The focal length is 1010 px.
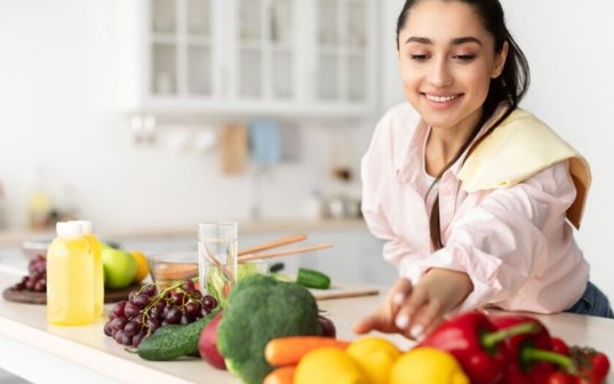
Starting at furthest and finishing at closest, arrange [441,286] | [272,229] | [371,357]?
[272,229]
[441,286]
[371,357]

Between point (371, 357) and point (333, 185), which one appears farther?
point (333, 185)

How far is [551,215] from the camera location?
1.77 meters

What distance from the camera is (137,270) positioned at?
90.4 inches

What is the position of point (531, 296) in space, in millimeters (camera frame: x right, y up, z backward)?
(438, -204, -1970)

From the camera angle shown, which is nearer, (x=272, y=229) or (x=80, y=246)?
(x=80, y=246)

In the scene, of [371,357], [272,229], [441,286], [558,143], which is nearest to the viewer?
[371,357]

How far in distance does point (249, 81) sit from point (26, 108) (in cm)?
122

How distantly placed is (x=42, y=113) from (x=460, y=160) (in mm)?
3756

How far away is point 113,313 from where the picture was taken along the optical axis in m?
1.69

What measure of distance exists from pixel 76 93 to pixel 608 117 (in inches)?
107

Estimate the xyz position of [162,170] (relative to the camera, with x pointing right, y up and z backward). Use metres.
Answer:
(-0.80, 0.12, -5.62)

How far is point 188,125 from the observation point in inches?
223

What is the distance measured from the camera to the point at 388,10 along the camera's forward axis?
6108mm

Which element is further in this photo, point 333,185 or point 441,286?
point 333,185

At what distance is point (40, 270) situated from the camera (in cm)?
217

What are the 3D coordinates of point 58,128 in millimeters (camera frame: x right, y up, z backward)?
(-1307, 334, -5297)

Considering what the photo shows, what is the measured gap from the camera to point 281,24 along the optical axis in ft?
18.8

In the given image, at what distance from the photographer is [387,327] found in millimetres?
1316

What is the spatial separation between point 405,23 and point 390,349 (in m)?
0.79

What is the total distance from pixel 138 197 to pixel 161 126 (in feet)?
1.36

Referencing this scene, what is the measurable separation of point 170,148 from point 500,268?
427 centimetres

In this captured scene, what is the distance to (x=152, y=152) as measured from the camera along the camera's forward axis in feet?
18.3
